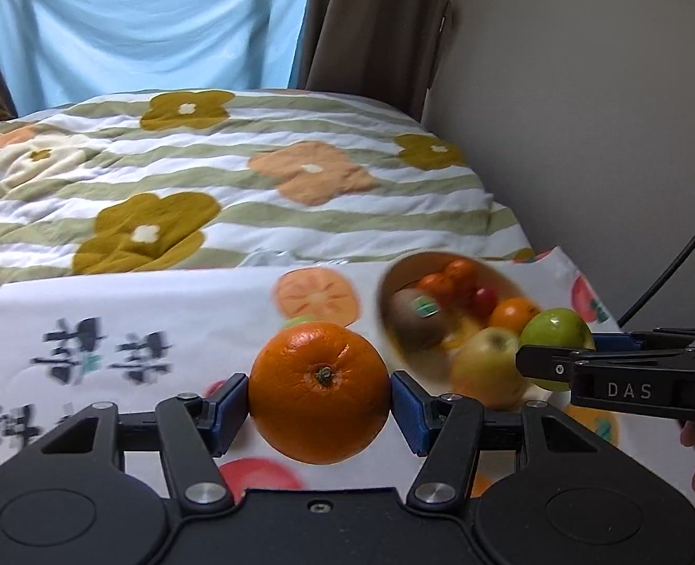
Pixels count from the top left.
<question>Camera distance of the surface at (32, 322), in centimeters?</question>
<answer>27.4cm</answer>
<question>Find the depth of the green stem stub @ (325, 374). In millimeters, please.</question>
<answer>129mm</answer>
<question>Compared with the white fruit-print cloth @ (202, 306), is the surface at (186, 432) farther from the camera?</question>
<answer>no</answer>
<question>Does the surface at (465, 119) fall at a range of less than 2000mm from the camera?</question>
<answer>yes</answer>
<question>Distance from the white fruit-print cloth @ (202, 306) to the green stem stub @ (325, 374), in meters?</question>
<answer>0.245m</answer>
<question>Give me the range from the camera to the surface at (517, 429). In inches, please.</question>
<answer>3.6in</answer>
